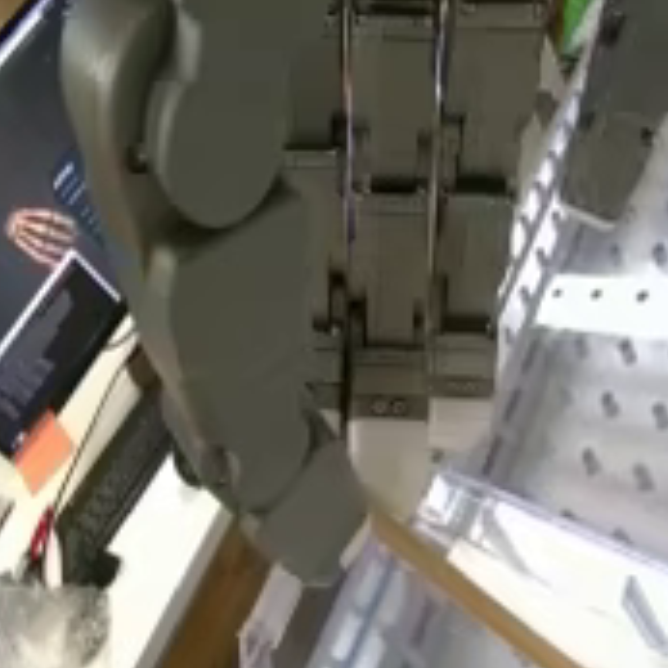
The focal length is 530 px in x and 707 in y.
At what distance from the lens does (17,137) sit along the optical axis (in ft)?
2.625

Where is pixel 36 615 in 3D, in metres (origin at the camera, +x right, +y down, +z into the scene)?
(-0.298, 0.213, 0.550)

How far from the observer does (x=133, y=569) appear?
615 mm

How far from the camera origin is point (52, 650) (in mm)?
541

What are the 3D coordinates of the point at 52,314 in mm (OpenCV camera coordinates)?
(-428, -22, 831)

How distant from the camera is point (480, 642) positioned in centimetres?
23.7

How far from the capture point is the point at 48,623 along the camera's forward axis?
0.555m

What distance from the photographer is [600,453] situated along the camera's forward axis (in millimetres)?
243

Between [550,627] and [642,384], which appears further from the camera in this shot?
[642,384]

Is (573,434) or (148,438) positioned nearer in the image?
(573,434)

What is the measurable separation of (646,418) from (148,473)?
2.003 ft

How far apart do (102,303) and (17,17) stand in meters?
0.334

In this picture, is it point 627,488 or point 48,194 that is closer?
point 627,488

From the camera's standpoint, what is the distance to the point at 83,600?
600 mm

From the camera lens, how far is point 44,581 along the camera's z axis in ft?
2.528

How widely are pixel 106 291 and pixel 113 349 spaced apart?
0.790ft

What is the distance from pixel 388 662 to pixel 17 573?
0.739 m

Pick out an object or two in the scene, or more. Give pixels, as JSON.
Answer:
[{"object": "clear container", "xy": [654, 600]}, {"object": "chopstick", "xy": [519, 627]}]
